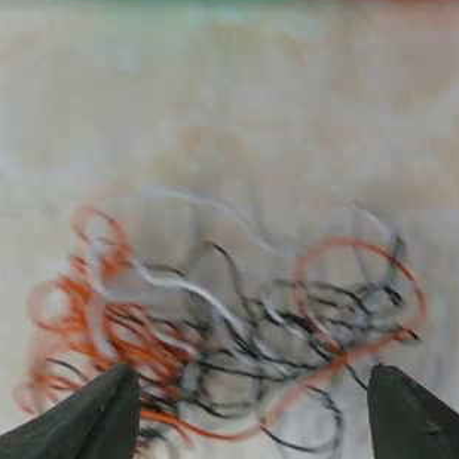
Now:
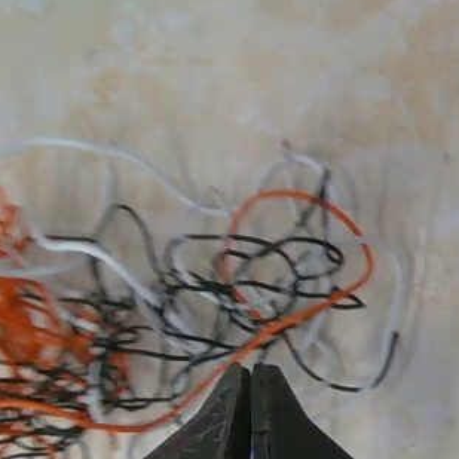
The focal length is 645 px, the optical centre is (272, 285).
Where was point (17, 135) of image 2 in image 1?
[108, 174]
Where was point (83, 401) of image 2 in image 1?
[164, 406]
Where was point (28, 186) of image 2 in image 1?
[116, 218]
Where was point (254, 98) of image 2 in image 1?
[323, 161]
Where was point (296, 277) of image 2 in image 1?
[352, 310]
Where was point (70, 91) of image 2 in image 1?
[159, 141]
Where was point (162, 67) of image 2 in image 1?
[244, 128]
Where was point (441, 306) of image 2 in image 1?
out of view
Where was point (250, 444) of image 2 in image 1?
on the gripper
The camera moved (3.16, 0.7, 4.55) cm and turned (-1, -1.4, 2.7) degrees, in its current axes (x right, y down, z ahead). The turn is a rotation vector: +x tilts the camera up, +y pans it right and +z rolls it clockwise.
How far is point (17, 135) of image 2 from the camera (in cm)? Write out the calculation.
Same point in image 1: (108, 174)
Lens distortion: small
Corrected for the turn = (108, 174) rotated by (1, 1.4, -2.7) degrees = (119, 171)
Disparity in x = 119 - 17 = 102 px
Pixels from centre = 119 - 272 = -153 px
Depth = (focal length * move right - pixels from centre * move ahead) / disparity = (645 * 3.16 - (-153) * 4.55) / 102 = (2038.2 - (-696.15)) / 102 = 2734.35 / 102 = 26.8 cm
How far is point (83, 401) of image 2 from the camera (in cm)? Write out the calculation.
Same point in image 1: (164, 406)
Lens distortion: small
Corrected for the turn = (164, 406) rotated by (1, 1.4, -2.7) degrees = (186, 399)
Disparity in x = 186 - 83 = 103 px
Pixels from centre = 186 - 272 = -86 px
Depth = (focal length * move right - pixels from centre * move ahead) / disparity = (645 * 3.16 - (-86) * 4.55) / 103 = (2038.2 - (-391.3)) / 103 = 2429.5 / 103 = 23.6 cm
